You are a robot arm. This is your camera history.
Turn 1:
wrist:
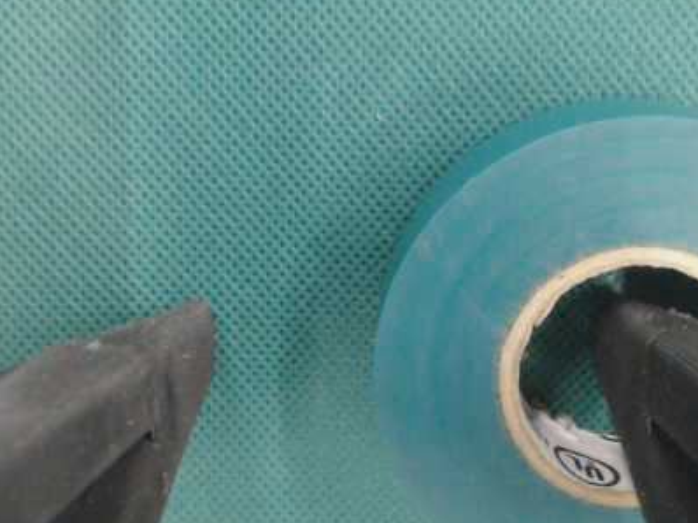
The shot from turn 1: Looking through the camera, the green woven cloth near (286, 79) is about 15 centimeters away.
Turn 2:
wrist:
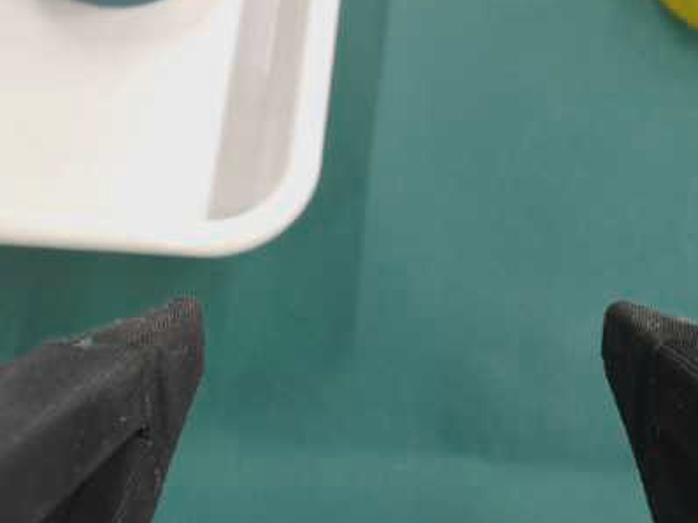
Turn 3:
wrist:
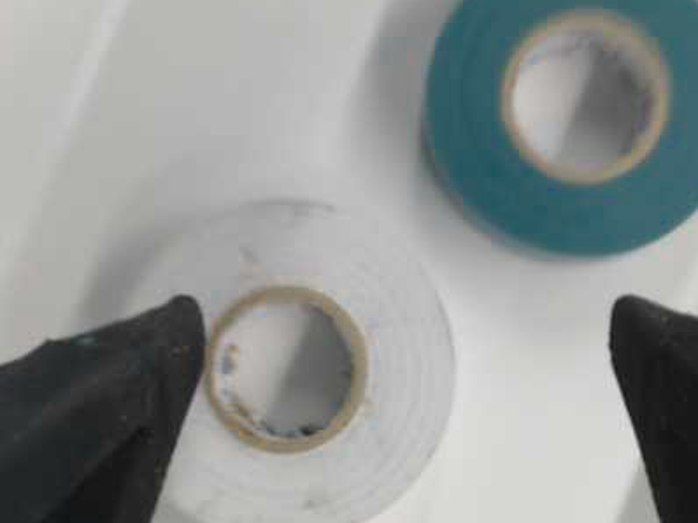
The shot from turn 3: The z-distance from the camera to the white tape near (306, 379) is 27 centimeters.
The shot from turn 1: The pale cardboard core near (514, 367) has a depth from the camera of 15 centimeters.
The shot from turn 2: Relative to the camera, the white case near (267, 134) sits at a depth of 38 centimeters.
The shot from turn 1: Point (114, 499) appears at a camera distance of 14 centimeters.
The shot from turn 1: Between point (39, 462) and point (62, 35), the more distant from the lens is point (62, 35).
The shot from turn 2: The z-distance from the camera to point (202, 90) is 39 centimeters.
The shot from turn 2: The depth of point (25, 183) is 38 centimeters.
